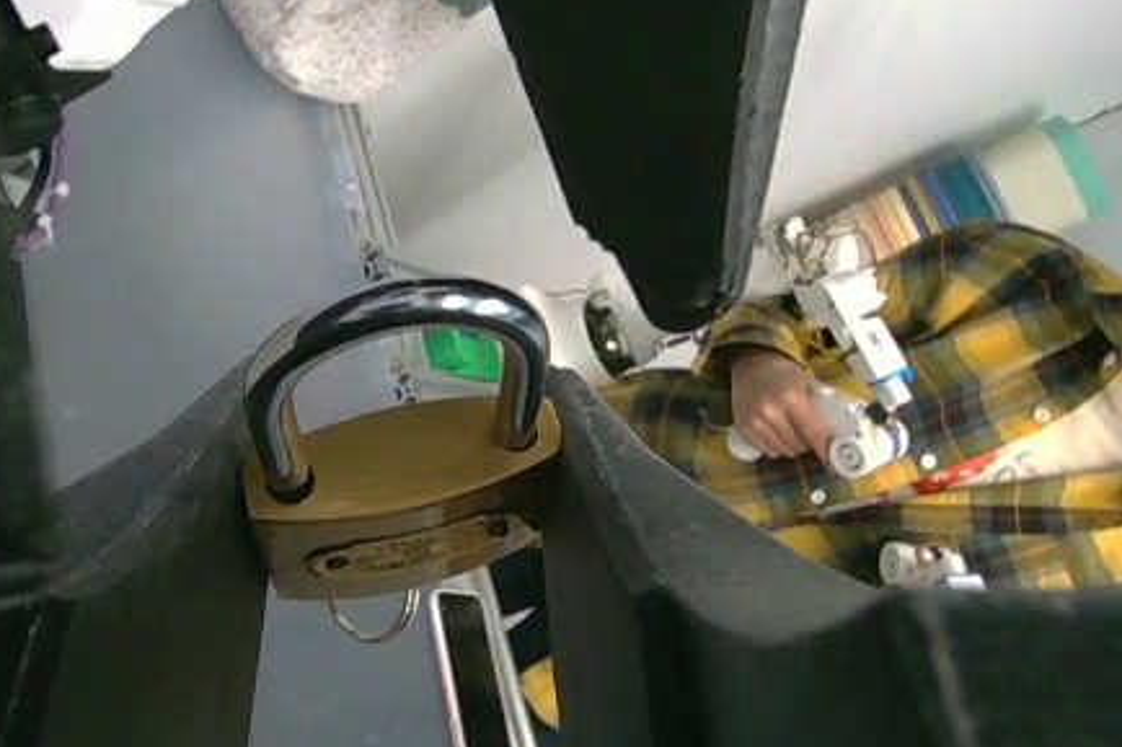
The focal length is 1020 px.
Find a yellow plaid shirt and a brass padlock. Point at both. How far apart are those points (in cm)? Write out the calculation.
Yellow plaid shirt: at (1012, 324), depth ≈ 95.1 cm
Brass padlock: at (402, 497), depth ≈ 11.2 cm
Gap in the image plane ≈ 53.0 cm
Depth gap = 95.1 - 11.2 = 83.9 cm
Straight-line distance = √(gap in the image plane² + depth gap²) = √(53.0² + 83.9²) = 99.2 cm
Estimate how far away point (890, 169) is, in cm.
197.1
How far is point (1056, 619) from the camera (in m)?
0.033
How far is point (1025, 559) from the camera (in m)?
0.880
